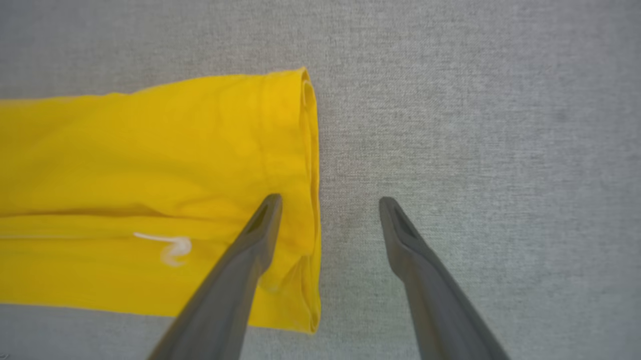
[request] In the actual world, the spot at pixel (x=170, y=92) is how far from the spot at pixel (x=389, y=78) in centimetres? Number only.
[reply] 9.8
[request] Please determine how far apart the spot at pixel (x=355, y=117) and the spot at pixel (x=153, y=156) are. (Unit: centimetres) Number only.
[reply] 9.0
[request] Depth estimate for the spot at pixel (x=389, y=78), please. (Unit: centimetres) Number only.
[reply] 11.9
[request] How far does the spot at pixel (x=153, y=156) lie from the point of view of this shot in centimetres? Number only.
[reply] 10.1
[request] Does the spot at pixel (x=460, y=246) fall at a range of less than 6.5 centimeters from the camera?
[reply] no
